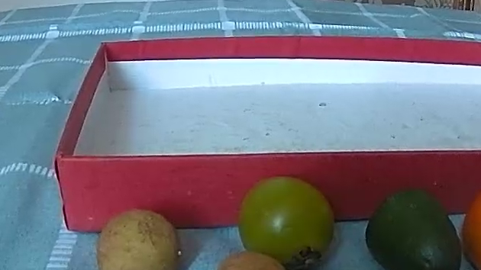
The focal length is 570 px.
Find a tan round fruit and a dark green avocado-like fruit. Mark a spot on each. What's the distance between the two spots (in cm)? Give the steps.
Tan round fruit: pixel (137, 245), depth ≈ 18.6 cm
Dark green avocado-like fruit: pixel (413, 241), depth ≈ 19.1 cm
Difference across the image ≈ 9.4 cm
Depth difference = 19.1 − 18.6 = 0.5 cm
Straight-line distance = √(difference across the image² + depth difference²) = √(9.4² + 0.5²) = 9.4 cm
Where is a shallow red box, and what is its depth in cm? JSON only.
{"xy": [172, 127], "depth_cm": 31.8}
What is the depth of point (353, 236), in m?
0.228
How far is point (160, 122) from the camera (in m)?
0.328
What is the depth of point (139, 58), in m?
0.374
